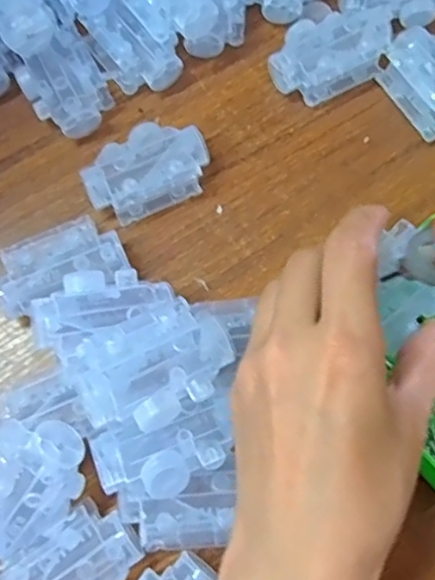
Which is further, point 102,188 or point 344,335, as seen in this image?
point 102,188

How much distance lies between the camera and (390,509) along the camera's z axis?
8.93 inches

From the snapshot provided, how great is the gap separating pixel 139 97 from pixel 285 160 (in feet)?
0.319

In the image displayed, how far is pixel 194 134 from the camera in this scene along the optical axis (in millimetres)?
333

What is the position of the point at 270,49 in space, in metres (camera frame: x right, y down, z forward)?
(0.033, -0.151, 0.371)

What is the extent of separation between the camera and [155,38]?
1.109 feet

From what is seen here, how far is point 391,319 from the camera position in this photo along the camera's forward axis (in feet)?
0.959

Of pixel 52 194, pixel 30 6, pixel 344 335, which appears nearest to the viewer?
pixel 344 335

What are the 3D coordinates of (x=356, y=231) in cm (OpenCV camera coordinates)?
(5.3, -2.3, 24.1)

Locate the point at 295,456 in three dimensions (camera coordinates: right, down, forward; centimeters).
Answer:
(2.7, 5.8, 22.4)

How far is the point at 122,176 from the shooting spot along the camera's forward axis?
32.0cm

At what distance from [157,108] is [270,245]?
0.110 m

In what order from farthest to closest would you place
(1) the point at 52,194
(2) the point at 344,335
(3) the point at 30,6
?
1. (1) the point at 52,194
2. (3) the point at 30,6
3. (2) the point at 344,335

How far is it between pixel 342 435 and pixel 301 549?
0.132 ft

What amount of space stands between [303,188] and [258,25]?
11.2 cm

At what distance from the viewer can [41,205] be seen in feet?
1.128

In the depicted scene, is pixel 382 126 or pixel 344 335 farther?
pixel 382 126

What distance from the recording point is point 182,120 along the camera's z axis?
360 millimetres

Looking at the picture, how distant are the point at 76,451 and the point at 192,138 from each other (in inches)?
6.85

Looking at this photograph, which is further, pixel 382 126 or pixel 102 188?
pixel 382 126

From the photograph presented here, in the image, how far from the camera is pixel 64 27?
1.116 feet

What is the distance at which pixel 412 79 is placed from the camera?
1.127 ft
